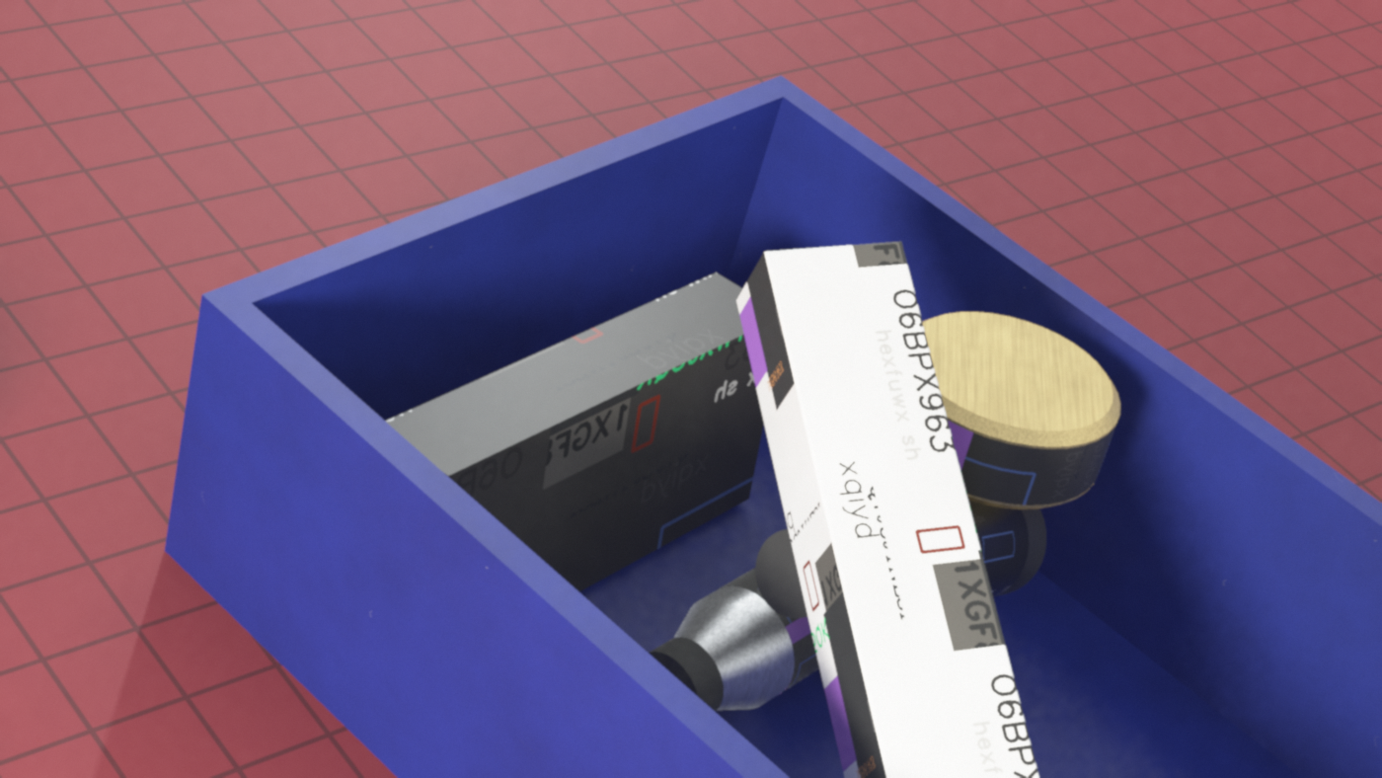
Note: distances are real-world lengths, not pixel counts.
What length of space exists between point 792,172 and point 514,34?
0.853 ft

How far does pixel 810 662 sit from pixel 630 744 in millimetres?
159

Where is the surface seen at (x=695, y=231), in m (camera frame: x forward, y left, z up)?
(1.020, -0.002, 0.066)

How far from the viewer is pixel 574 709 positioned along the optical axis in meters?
0.756

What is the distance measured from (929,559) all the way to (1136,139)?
0.572 m

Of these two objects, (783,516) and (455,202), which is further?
(783,516)

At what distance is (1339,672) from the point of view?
0.914m

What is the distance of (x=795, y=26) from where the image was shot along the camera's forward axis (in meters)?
1.299

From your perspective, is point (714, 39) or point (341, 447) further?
point (714, 39)

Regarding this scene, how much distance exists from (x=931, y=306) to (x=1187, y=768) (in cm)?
20.8

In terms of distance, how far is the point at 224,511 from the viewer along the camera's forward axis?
2.811ft

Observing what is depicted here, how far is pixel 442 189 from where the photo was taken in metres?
1.109

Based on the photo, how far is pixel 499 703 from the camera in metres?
0.782

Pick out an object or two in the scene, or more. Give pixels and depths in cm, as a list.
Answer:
- box (608,433): 88.1 cm

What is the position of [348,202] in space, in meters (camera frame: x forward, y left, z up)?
(1.084, 0.151, 0.082)

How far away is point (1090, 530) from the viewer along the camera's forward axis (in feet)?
3.192

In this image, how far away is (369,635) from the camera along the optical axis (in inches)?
32.29

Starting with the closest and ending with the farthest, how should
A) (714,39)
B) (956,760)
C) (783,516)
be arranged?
(956,760) < (783,516) < (714,39)
